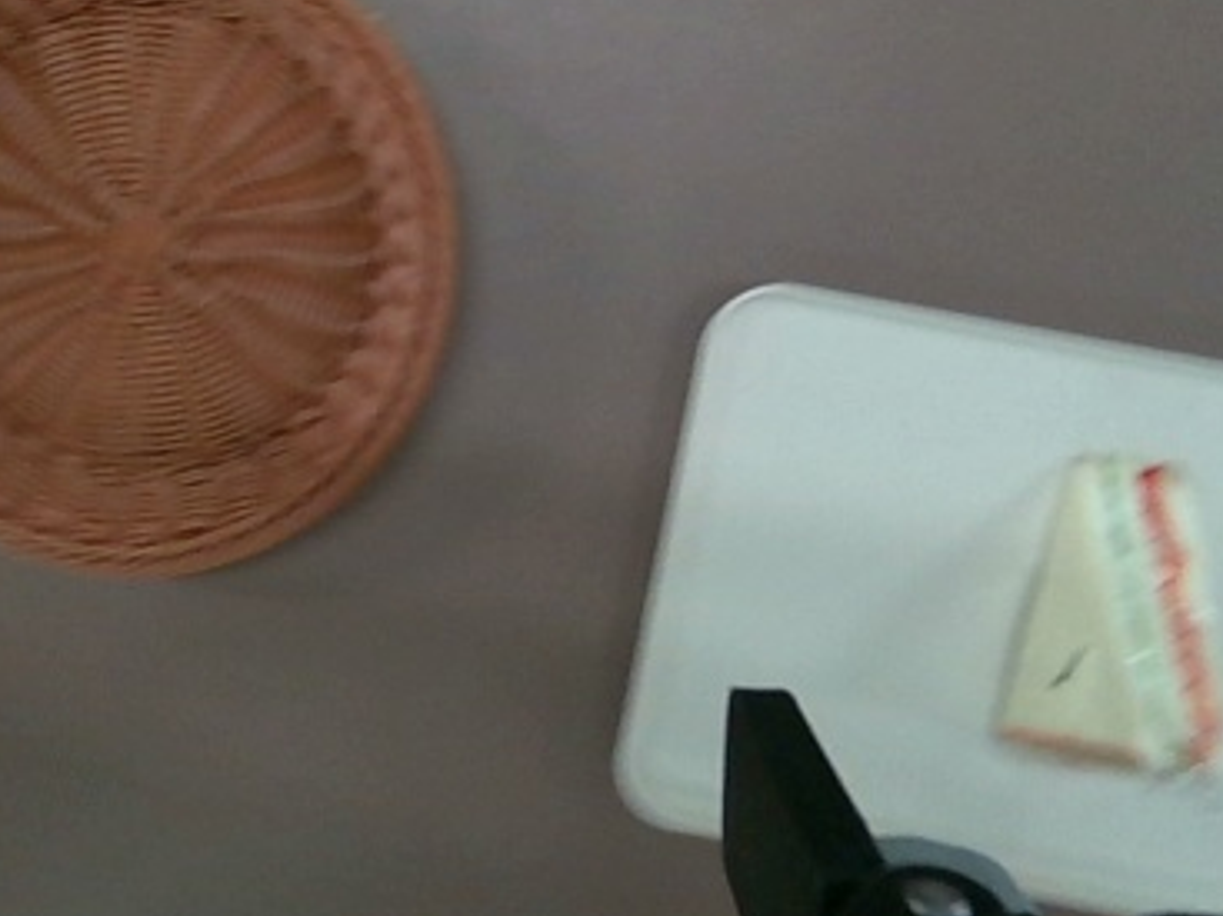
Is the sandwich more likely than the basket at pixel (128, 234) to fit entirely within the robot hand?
yes

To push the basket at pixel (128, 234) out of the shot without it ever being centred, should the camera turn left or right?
right

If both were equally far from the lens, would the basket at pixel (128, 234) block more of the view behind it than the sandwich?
yes

